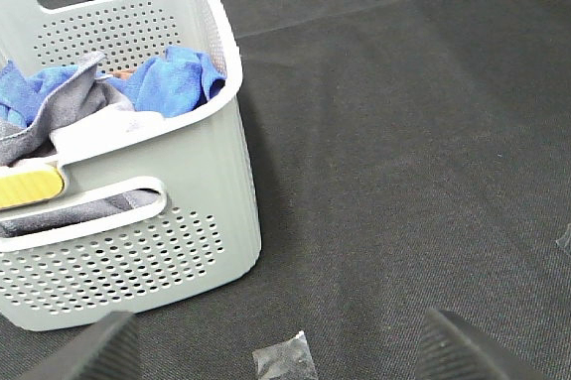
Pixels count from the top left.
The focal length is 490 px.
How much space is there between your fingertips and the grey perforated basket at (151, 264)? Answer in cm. 27.3cm.
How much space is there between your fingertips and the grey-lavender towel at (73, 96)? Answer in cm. 39.9cm.
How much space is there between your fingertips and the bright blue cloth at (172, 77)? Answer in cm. 43.3cm.
